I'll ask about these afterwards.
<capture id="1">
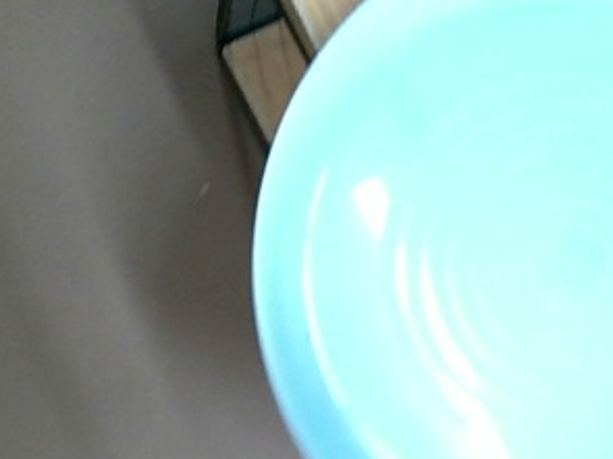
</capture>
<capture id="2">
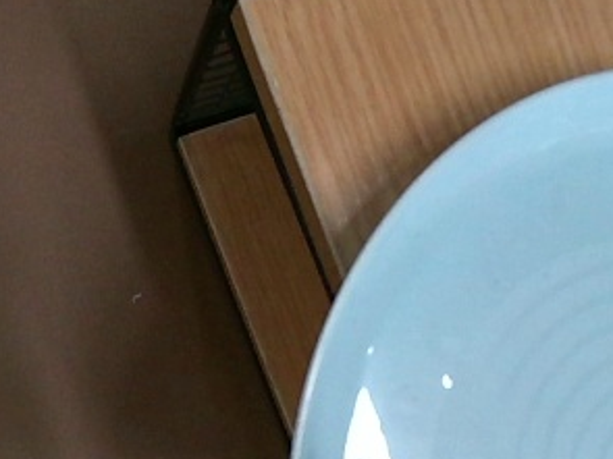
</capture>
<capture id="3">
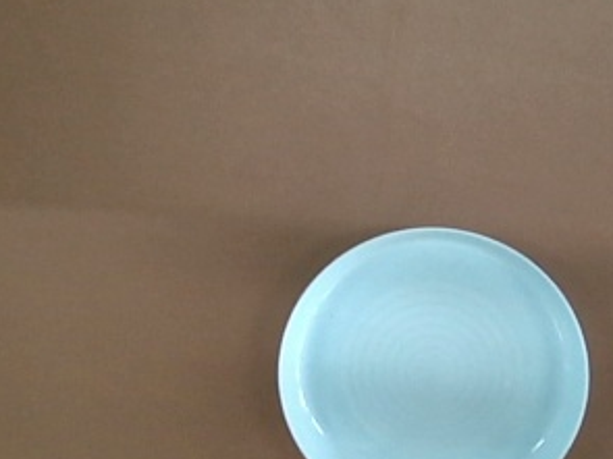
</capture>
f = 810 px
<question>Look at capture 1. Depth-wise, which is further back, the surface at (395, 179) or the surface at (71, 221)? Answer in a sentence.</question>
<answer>Of the two, the surface at (395, 179) and the surface at (71, 221), the farther is the surface at (71, 221).</answer>
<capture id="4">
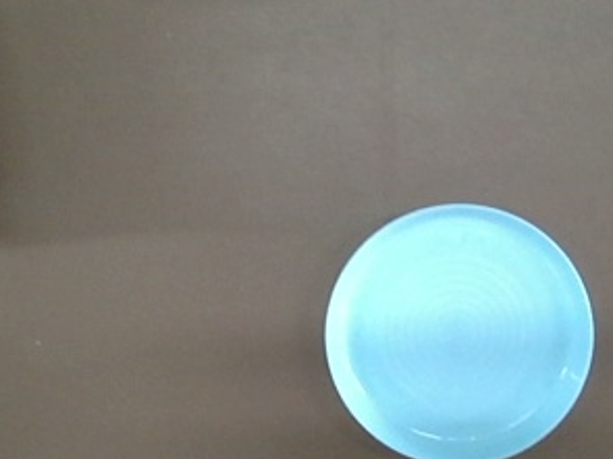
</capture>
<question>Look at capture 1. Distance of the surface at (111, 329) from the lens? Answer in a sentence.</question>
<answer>The z-distance from the camera to the surface at (111, 329) is 36.7 centimetres.</answer>
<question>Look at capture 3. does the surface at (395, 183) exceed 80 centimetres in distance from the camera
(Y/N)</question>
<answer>N</answer>
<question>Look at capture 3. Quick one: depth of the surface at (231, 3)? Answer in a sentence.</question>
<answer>The range from the camera to the surface at (231, 3) is 47.9 centimetres.</answer>
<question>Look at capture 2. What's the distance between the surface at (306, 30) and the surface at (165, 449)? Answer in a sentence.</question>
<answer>The distance of the surface at (306, 30) from the surface at (165, 449) is about 19.5 centimetres.</answer>
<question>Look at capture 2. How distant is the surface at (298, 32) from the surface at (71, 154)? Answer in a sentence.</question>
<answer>Going straight from the surface at (71, 154) to the surface at (298, 32) covers 16.8 centimetres.</answer>
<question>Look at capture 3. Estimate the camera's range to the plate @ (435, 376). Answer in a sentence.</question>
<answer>Relative to the camera, the plate @ (435, 376) sits at a depth of 48.7 centimetres.</answer>
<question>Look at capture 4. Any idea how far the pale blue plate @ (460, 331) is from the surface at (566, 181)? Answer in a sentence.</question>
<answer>Measured point to point, the pale blue plate @ (460, 331) and the surface at (566, 181) are 12.7 centimetres apart.</answer>
